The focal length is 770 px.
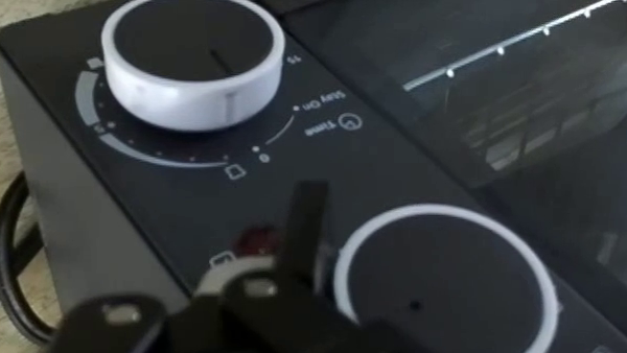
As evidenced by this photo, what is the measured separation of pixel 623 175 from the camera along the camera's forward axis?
19.8 cm

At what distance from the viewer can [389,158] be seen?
18.4 cm

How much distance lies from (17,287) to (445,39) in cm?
15.5

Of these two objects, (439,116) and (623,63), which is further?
(623,63)

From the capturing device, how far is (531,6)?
0.822 feet

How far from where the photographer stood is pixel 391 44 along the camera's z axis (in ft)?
0.73

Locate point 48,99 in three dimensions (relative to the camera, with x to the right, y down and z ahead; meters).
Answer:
(-0.062, -0.019, 0.189)

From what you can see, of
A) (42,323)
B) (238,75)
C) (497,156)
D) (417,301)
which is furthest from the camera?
(42,323)

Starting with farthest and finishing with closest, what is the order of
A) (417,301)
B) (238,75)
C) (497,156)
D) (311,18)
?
(311,18) → (497,156) → (238,75) → (417,301)

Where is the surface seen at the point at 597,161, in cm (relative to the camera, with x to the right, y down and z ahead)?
(7.7, -0.4, 20.1)

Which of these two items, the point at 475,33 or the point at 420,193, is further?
the point at 475,33

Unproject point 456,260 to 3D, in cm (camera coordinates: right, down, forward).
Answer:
(2.7, 1.6, 14.7)

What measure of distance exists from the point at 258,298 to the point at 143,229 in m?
0.06

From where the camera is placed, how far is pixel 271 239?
0.542 ft

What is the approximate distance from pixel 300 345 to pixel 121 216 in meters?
0.08

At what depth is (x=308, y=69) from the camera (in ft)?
0.67

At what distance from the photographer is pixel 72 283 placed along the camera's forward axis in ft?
0.79

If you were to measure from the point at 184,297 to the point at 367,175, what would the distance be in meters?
0.05

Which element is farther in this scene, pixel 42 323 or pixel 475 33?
pixel 42 323

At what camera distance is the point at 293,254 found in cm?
13.0

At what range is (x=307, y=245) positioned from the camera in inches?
5.19

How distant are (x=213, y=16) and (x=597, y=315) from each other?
4.46 inches
